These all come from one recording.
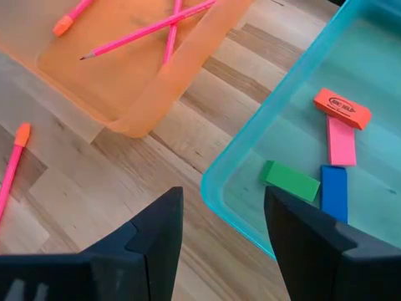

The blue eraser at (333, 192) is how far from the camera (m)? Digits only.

0.230

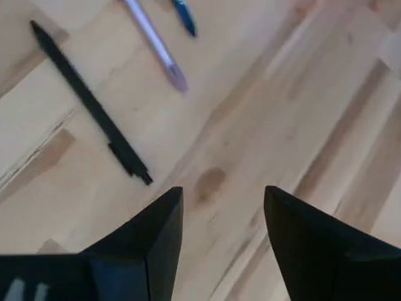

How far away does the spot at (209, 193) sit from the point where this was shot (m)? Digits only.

0.216

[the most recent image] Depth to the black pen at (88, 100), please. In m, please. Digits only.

0.199

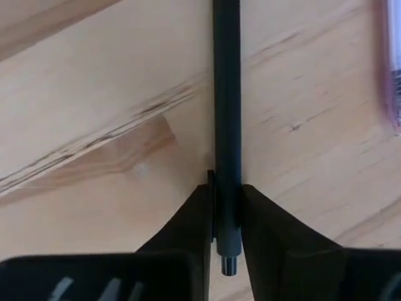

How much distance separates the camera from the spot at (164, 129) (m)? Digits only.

0.095

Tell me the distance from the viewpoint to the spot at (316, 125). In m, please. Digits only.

0.099

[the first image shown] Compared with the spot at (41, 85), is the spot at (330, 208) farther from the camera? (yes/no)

no

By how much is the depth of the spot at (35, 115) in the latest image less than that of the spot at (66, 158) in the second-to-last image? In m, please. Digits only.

0.099

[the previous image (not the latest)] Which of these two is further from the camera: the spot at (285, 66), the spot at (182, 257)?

spot at (285, 66)

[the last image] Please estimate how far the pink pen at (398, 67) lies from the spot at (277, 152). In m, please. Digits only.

0.053

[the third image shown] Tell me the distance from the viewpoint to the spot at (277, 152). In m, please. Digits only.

0.099

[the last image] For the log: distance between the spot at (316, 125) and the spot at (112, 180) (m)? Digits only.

0.076

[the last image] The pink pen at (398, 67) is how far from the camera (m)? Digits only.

0.097

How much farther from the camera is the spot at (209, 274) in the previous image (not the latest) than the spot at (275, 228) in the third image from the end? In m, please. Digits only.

0.115

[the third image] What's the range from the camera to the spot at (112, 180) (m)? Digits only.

0.097

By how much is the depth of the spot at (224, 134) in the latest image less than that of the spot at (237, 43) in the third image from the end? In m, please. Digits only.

0.193

